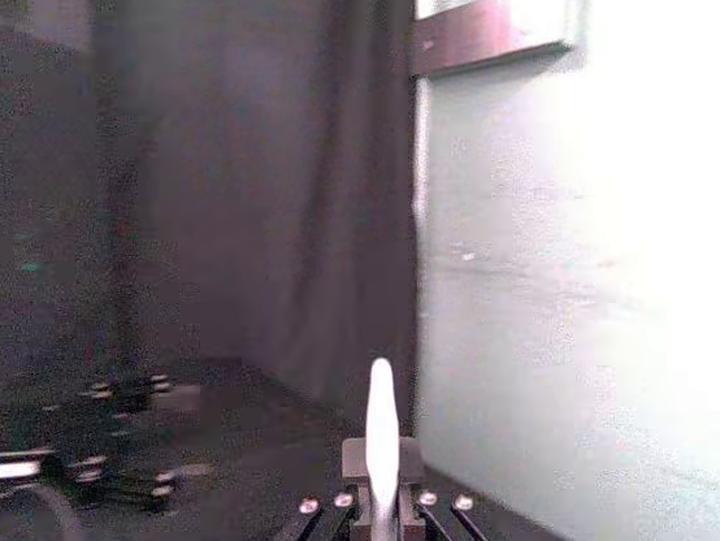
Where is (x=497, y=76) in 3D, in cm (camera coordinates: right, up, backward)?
(20.7, 29.4, -77.4)

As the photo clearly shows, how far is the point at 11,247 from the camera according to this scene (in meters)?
0.665

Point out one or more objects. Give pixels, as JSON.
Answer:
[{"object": "spoon", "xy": [381, 449]}]

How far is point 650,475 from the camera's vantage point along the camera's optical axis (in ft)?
2.152

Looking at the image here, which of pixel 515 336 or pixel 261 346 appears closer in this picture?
pixel 515 336

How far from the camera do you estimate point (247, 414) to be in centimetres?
64.1

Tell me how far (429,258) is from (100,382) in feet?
2.059

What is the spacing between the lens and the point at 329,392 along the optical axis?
0.917 m

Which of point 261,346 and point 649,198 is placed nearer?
point 649,198

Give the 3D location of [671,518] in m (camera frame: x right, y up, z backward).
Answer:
(0.384, -0.306, -0.642)

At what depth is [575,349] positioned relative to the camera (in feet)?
2.352

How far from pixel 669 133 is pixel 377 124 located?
1.403 feet

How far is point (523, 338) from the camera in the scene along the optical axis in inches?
30.55

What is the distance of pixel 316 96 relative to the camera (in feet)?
2.722

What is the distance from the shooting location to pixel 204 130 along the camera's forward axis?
2.517 feet

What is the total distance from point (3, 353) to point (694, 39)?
3.129ft

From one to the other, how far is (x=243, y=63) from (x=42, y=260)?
40.9cm
